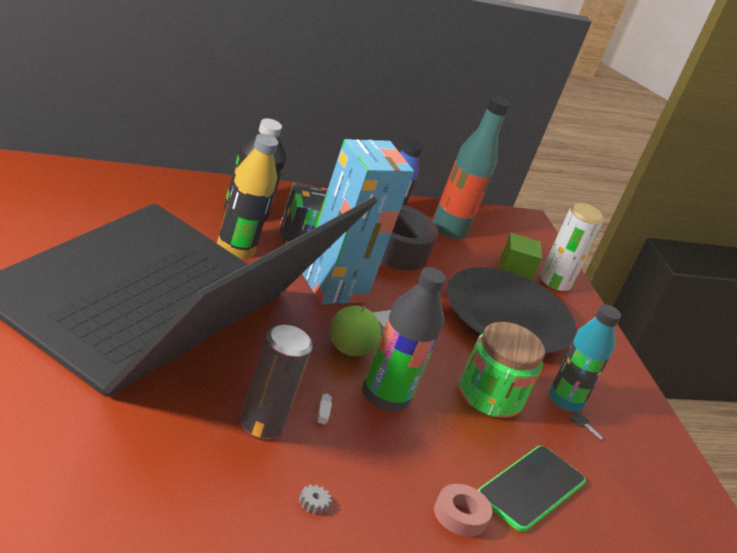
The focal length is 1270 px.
The surface at (583, 65) or the key at (583, 422), which one's closer?
(1) the surface at (583, 65) (2) the key at (583, 422)
2
Depth of the bottle at (585, 360) from the viewer?
(1) 16.72 m (2) 3.57 m (3) 1.65 m (4) 7.73 m
3
how far is it the jar at (502, 369) to the bottle at (585, 360)
(1) 0.29 m (2) 0.13 m (3) 0.19 m
2
